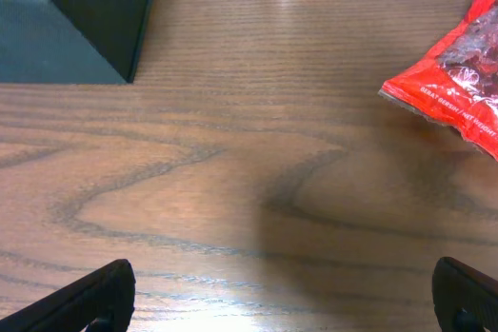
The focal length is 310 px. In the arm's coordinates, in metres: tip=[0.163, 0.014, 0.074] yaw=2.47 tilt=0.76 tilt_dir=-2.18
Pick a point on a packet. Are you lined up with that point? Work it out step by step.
Packet: pixel (496, 81)
Where the gripper would land if it went straight down: (289, 280)
Gap right in the picture: about 0.120 m
Gap up in the picture: about 0.108 m
Picture right, in the arm's axes = (cos(yaw), sin(yaw)) = (cos(2.47), sin(2.47)) = (-0.783, 0.622)
Picture up, in the arm's axes = (-sin(yaw), cos(yaw)) = (-0.622, -0.783)
Move = gap right * picture right + gap up * picture up = 0.120 * (-0.783, 0.622) + 0.108 * (-0.622, -0.783) = (-0.161, -0.010) m
Goal = tip + move = (0.163, 0.014) + (-0.161, -0.010) = (0.002, 0.004) m
Length of the move = sqrt((-0.161)^2 + (-0.010)^2) = 0.161 m
Lined up (within 0.02 m)? 0.161 >= 0.02, so no
